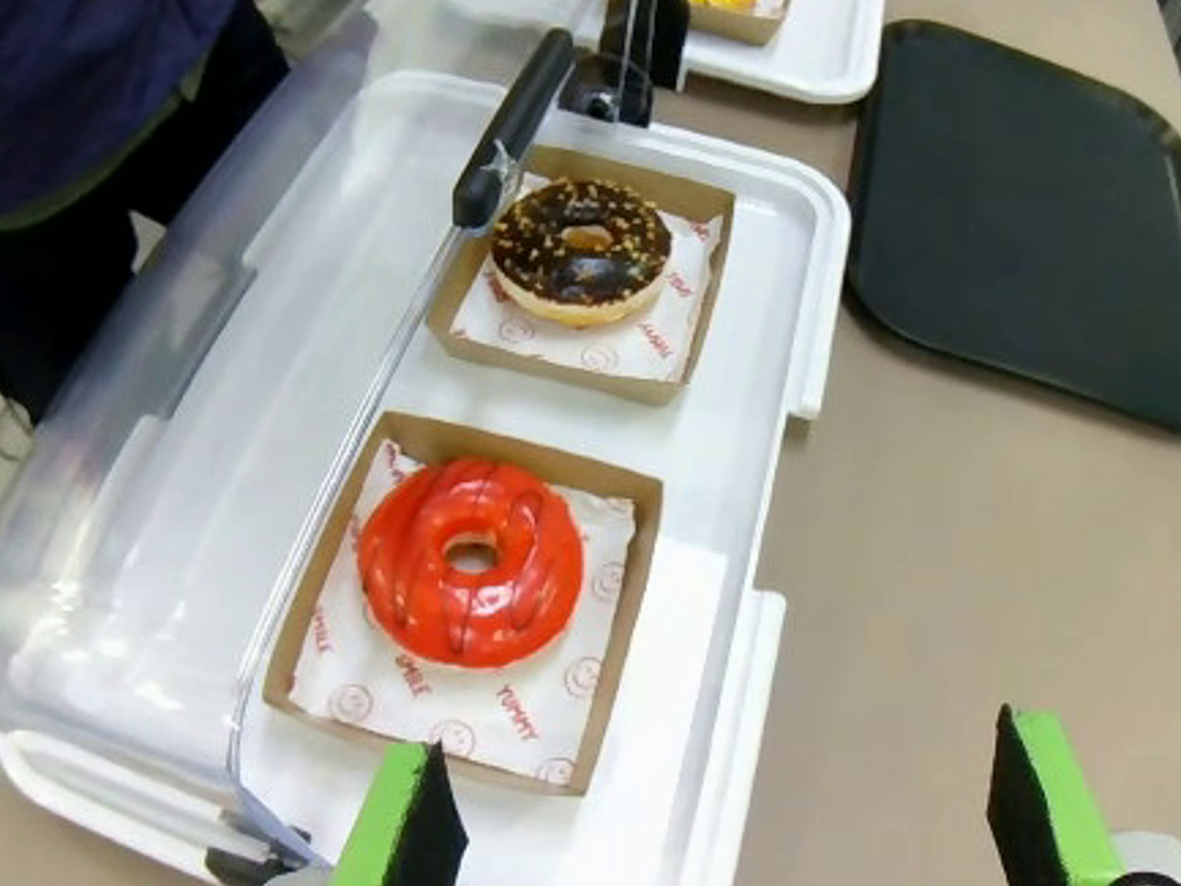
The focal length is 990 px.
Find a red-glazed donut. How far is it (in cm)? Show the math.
Location: (503, 614)
Endpoints: (358, 562), (582, 562)
Size in the image = 582 - 358 = 224 px
Physical size ≈ 9.1 cm
Depth = focal length * physical size / size in the image = 990 * 9.1 / 224 = 40.2 cm
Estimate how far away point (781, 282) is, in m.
0.537
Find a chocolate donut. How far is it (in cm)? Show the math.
Location: (582, 246)
Endpoints: (492, 253), (669, 253)
Size in the image = 669 - 492 = 177 px
Physical size ≈ 9.1 cm
Depth = focal length * physical size / size in the image = 990 * 9.1 / 177 = 50.9 cm
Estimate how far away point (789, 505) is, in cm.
46.9
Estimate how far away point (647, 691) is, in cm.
40.2
